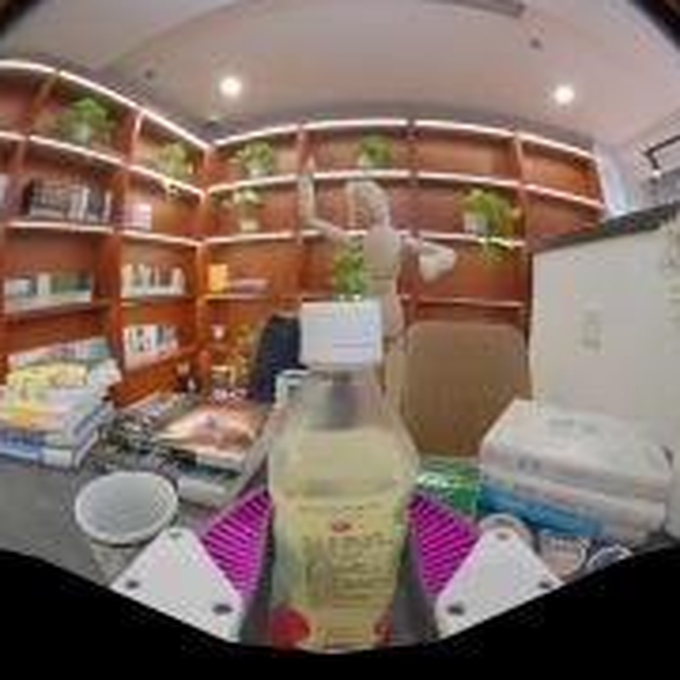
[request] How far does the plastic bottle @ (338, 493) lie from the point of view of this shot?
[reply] The plastic bottle @ (338, 493) appears at a camera distance of 0.10 m.
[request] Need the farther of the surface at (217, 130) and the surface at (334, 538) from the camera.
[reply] Of the surface at (217, 130) and the surface at (334, 538), the camera is farther from the surface at (217, 130).
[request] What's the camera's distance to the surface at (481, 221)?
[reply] The distance between the lens and the surface at (481, 221) is 1.94 m.
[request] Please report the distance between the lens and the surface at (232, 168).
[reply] The depth at the surface at (232, 168) is 2.34 m.
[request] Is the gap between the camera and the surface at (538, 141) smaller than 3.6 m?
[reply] yes
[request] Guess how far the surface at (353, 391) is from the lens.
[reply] The image puts the surface at (353, 391) at a depth of 0.12 m.
